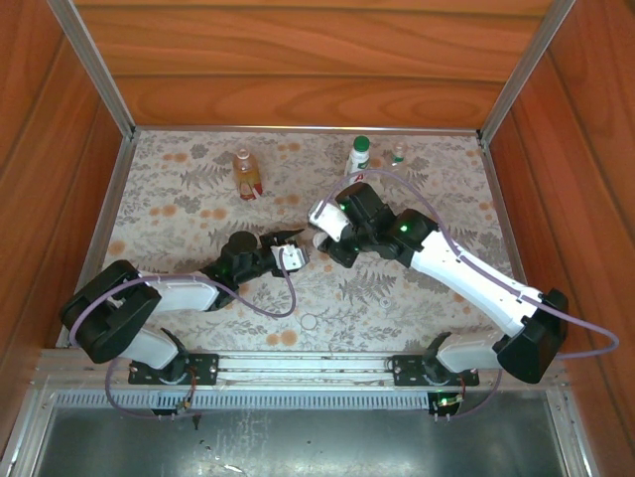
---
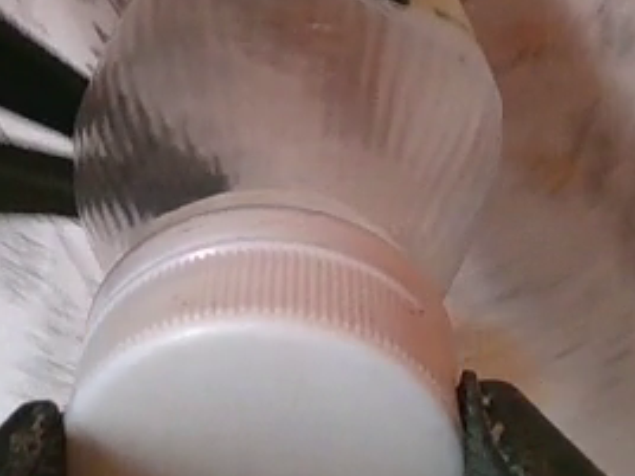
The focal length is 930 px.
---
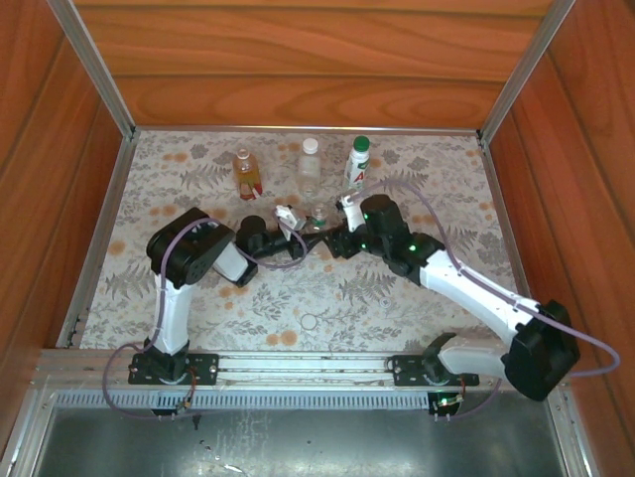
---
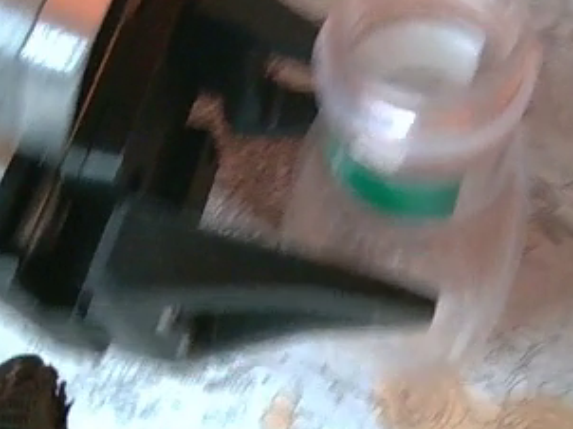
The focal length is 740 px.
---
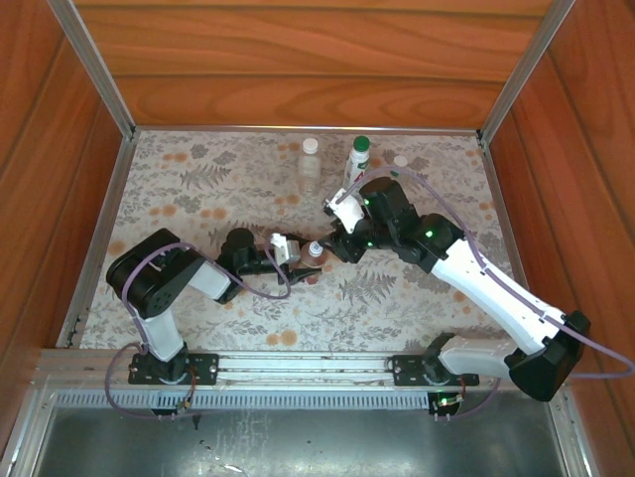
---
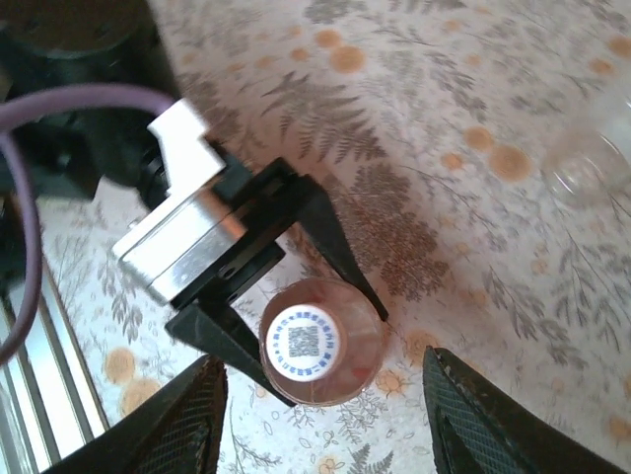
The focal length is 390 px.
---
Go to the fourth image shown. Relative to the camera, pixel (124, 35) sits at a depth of 7 inches.
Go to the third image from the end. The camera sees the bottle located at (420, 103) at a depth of 5 inches.
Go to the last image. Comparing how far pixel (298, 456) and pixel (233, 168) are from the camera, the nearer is pixel (233, 168).
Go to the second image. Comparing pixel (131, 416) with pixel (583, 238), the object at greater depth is pixel (583, 238).
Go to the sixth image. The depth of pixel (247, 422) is 12 inches.
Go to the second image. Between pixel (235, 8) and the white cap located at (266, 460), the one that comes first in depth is the white cap located at (266, 460).
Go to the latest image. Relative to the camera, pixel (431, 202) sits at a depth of 15 inches.
